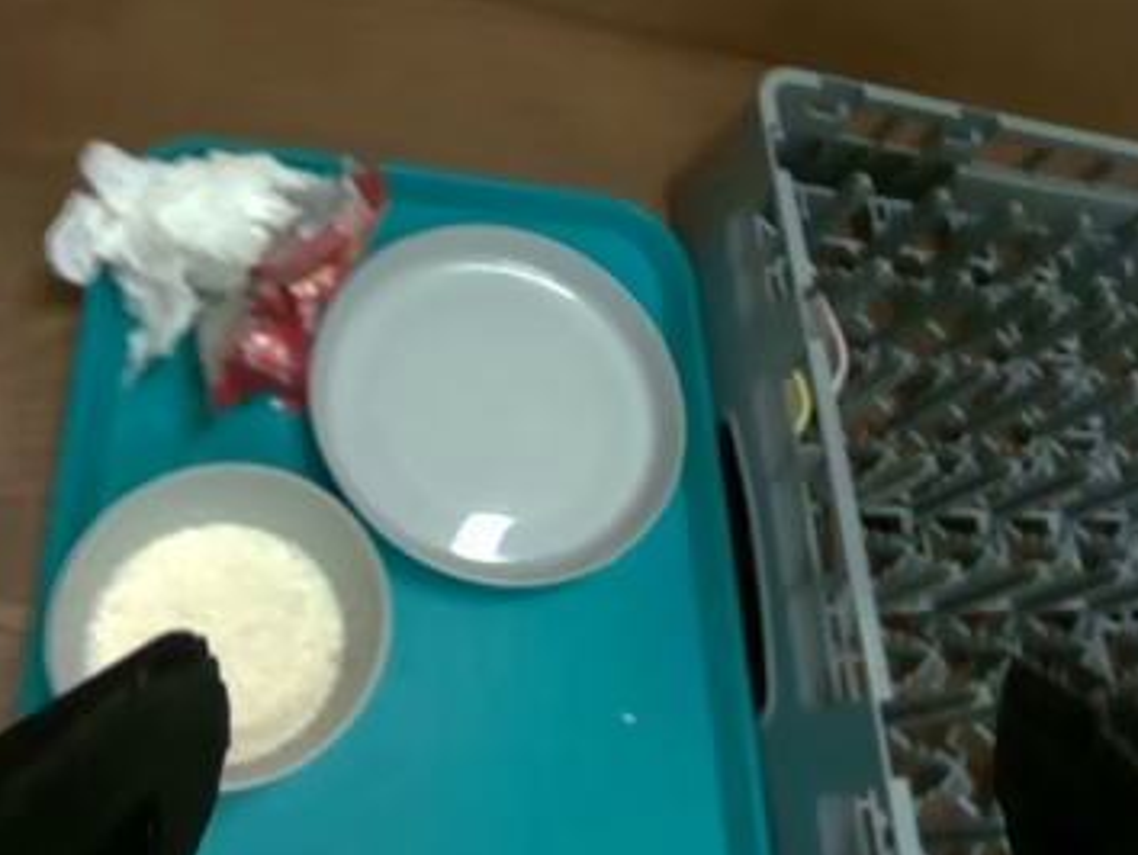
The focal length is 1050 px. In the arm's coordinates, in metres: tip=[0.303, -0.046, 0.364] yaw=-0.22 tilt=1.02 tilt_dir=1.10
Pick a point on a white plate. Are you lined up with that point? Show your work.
White plate: pixel (493, 368)
Spot straight below the gripper: (227, 848)
Gap right in the image ≈ 0.089 m
Gap up in the image ≈ 0.221 m
Image right, in the arm's axes = (cos(yaw), sin(yaw)) = (cos(-0.22), sin(-0.22)) = (0.976, -0.218)
Image up, in the arm's axes = (-sin(yaw), cos(yaw)) = (0.218, 0.976)
Move = gap right × image right + gap up × image up = 0.089 × (0.976, -0.218) + 0.221 × (0.218, 0.976) = (0.135, 0.196) m
New position = tip + move = (0.303, -0.046) + (0.135, 0.196) = (0.438, 0.150) m
Length of the move = √(0.135² + 0.196²) = 0.238 m
Lined up (within 0.02 m)? 0.238 ≥ 0.02, so no
